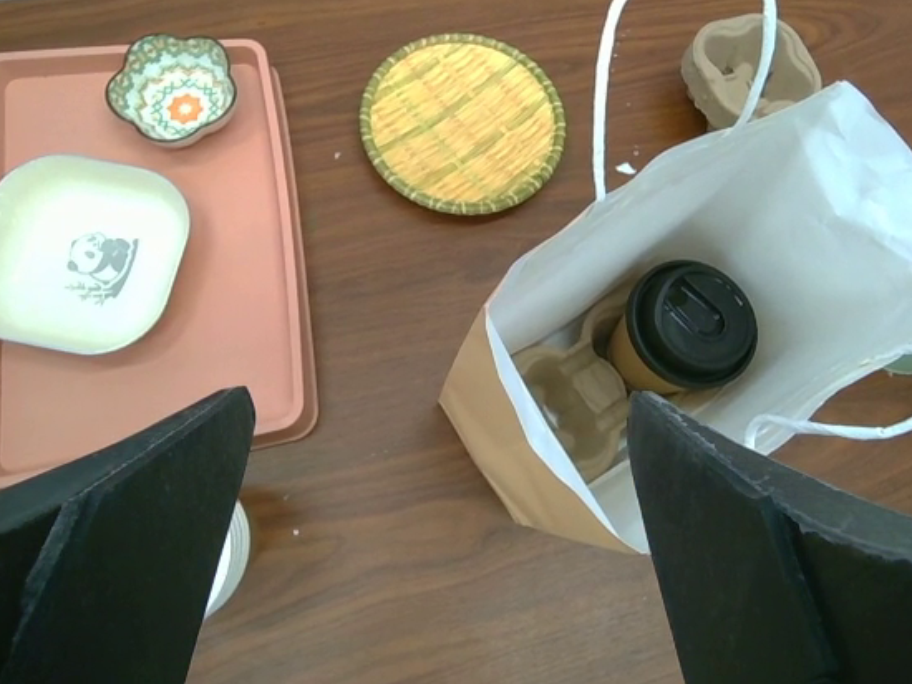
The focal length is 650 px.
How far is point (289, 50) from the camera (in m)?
0.590
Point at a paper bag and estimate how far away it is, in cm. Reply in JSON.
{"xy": [806, 201], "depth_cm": 35.5}
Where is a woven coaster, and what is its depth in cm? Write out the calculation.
Location: (460, 113)
Opposite edges: (360, 125), (564, 125)
Size in pixels = 564 - 360 = 204 px
Real size ≈ 17.8 cm
Depth = focal length * real size / size in pixels = 650 * 17.8 / 204 = 56.7 cm
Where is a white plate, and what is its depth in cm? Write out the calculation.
Location: (77, 242)
Opposite edges: (53, 347), (91, 159)
Size in pixels = sqrt((91 - 53)^2 + (347 - 159)^2) = 192 px
Real size ≈ 14.4 cm
Depth = focal length * real size / size in pixels = 650 * 14.4 / 192 = 48.8 cm
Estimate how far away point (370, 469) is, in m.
0.489
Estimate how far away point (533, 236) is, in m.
0.562
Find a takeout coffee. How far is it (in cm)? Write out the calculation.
Location: (685, 333)
Opposite edges: (616, 327), (756, 327)
Size in pixels = 756 - 616 = 140 px
Real size ≈ 9.0 cm
Depth = focal length * real size / size in pixels = 650 * 9.0 / 140 = 41.8 cm
